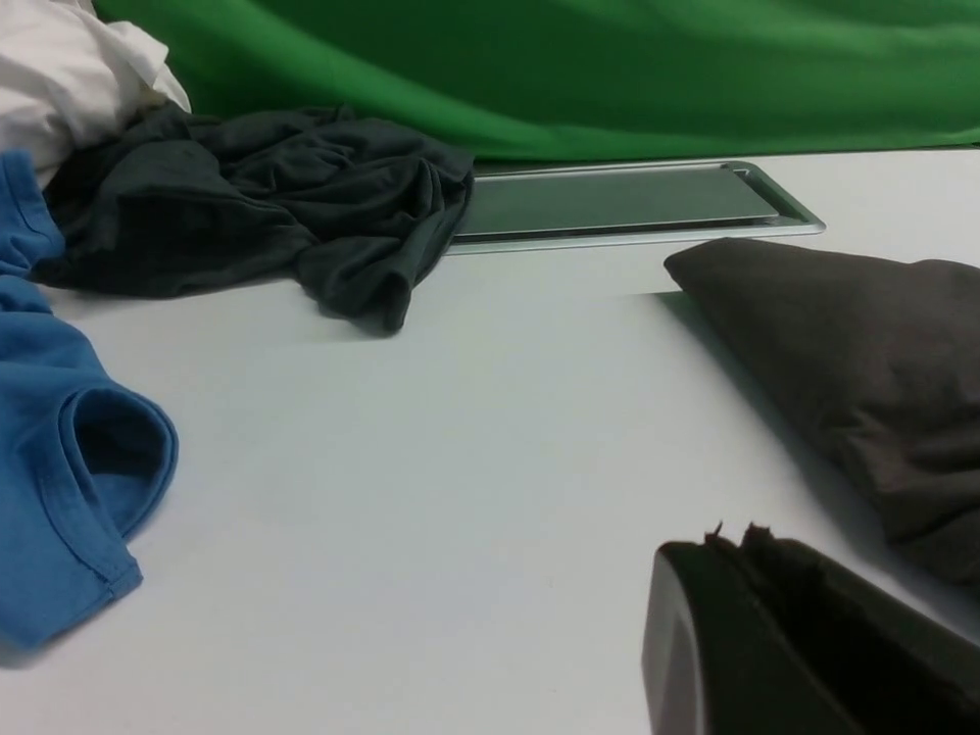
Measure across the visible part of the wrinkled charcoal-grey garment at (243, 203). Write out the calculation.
Real size ≈ 24.1 cm
Opposite edges: (54, 178), (456, 233)
Size in pixels = √((456 - 54)² + (233 - 178)²) = 406 px
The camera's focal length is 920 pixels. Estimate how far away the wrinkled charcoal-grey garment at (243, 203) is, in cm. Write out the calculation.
Depth = focal length × real size / size in pixels = 920 × 24.1 / 406 = 54.6 cm
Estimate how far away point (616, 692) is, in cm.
28.7
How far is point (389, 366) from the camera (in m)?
0.455
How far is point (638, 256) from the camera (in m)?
0.544
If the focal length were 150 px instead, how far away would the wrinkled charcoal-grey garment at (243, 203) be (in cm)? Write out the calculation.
Depth = focal length × real size / size in pixels = 150 × 24.1 / 406 = 8.9 cm
